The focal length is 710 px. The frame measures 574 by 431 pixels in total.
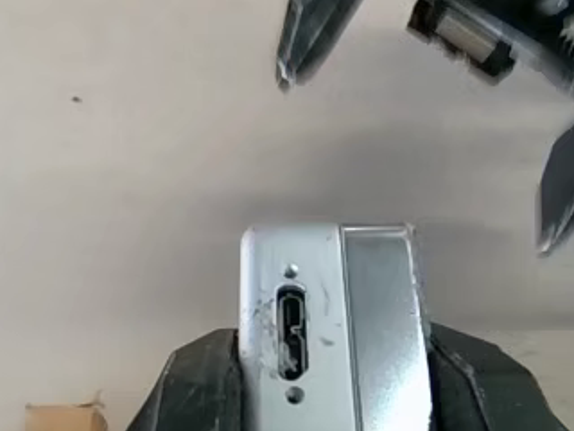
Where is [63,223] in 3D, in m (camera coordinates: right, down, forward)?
(-0.078, 0.003, 0.244)

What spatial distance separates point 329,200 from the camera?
0.858 ft

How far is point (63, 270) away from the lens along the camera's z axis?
0.230 metres

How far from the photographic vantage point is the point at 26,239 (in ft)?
0.780

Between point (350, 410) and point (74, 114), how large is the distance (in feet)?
0.755

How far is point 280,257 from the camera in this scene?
0.089 meters

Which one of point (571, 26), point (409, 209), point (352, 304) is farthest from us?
point (409, 209)

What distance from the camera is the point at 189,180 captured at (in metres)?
0.261

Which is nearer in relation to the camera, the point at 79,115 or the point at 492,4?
the point at 492,4

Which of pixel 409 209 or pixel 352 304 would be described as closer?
pixel 352 304

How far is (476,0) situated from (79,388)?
161 mm

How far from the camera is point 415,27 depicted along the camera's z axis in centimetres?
23.1

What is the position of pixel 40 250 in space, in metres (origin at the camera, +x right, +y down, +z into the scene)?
(-0.083, 0.012, 0.235)

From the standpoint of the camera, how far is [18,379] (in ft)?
0.661

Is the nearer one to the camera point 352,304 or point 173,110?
point 352,304

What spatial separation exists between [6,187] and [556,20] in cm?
18.7

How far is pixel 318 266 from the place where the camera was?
8.8 cm

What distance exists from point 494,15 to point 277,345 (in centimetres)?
16.0

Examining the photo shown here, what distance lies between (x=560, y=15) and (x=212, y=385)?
0.168 m

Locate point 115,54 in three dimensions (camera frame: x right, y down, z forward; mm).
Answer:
(-73, -67, 305)

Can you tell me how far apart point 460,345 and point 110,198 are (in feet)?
0.622

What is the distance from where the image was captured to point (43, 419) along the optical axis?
6.31 inches

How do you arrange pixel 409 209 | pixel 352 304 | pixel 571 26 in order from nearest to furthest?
pixel 352 304
pixel 571 26
pixel 409 209
